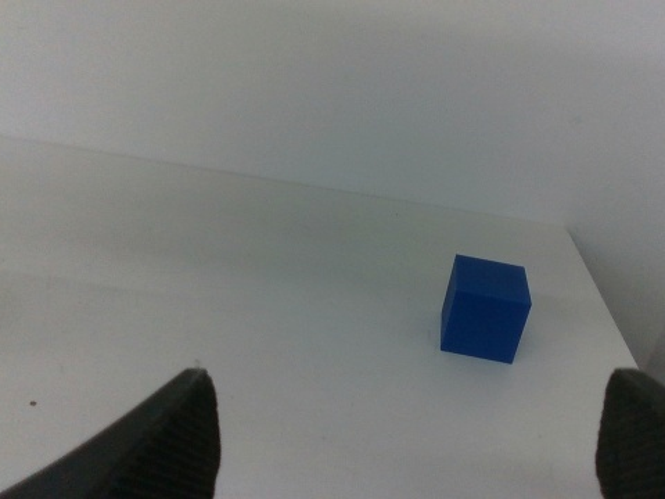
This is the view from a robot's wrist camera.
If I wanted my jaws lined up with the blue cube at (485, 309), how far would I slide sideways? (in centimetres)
6.2 to the right
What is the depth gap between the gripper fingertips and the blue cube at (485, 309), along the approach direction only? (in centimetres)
26.2
